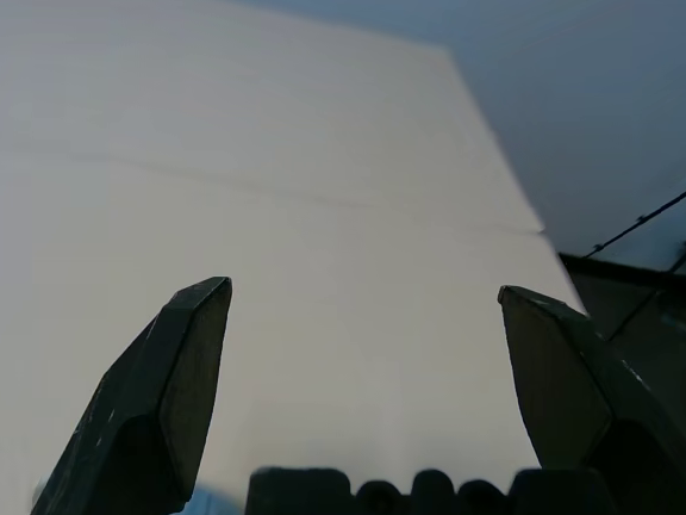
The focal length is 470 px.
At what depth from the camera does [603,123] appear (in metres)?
1.115

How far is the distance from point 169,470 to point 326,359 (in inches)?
7.74

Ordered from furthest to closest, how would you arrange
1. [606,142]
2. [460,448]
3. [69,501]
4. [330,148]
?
1. [606,142]
2. [330,148]
3. [460,448]
4. [69,501]

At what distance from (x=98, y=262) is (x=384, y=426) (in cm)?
20.6

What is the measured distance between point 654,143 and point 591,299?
537 mm

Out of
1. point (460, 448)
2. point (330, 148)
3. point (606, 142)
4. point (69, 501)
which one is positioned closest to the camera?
point (69, 501)

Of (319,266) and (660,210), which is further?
(660,210)

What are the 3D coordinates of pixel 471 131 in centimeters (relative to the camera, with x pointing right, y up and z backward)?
(15.0, 14.8, -55.5)

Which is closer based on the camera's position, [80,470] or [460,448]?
[80,470]

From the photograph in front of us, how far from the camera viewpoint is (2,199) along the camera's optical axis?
0.328 m

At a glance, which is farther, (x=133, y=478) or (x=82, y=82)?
(x=82, y=82)

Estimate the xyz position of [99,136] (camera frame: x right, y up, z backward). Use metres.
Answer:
(-0.217, 0.108, -0.410)

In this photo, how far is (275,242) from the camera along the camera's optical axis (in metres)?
0.343

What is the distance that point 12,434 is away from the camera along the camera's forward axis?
0.682ft

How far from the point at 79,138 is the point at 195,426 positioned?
0.394 metres

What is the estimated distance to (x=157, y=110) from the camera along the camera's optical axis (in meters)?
0.461

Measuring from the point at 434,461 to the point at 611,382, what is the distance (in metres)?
0.175

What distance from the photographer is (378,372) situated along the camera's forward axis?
274 mm

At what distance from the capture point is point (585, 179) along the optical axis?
1.231 meters

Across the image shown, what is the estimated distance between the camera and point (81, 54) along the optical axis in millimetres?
523

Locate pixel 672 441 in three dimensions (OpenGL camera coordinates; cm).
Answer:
(5.1, -2.9, -7.3)

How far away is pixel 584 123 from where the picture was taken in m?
1.109

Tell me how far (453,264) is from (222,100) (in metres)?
0.306
